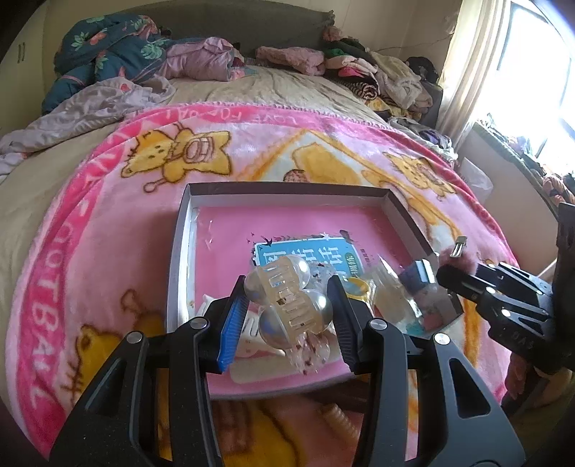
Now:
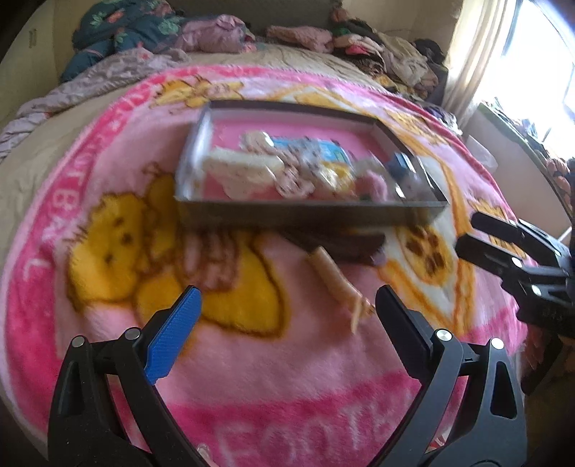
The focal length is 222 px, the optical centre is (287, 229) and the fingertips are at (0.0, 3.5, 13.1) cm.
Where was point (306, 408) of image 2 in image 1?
out of view
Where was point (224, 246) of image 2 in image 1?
[235, 410]
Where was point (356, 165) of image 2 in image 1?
[370, 275]
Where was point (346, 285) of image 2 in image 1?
[357, 434]
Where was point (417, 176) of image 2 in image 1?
[436, 285]
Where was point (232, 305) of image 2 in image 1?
[252, 462]
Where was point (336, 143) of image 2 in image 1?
[345, 236]
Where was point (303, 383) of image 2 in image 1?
out of view
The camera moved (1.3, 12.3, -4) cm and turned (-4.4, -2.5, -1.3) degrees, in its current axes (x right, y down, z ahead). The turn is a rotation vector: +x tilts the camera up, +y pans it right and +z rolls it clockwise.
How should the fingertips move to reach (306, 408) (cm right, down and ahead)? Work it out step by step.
In image 1: out of view, so can't triangulate
Depth ~ 12.1 cm
Right of the camera ~ 1.4 cm
Down from the camera ~ 12.9 cm
Offset = (right, down, depth) - fingertips = (1.4, 12.9, 12.1) - (0.0, 3.5, 13.1) = (1.4, 9.4, -1.0) cm
Between the fingers? no
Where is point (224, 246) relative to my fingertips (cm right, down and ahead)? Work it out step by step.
In image 1: (235, 410)
Lens distortion: too large to triangulate
Depth ~ 18.6 cm
Right of the camera = (x - centre x) * depth / focal length = (224 - 287) * 18.6 / 222 = -5.3 cm
Down from the camera = (y - centre y) * depth / focal length = (246 - 229) * 18.6 / 222 = 1.4 cm
Offset = (right, down, depth) - fingertips = (-5.3, 1.4, 18.6) - (0.0, 3.5, 13.1) = (-5.3, -2.1, 5.5) cm
Between the fingers? no
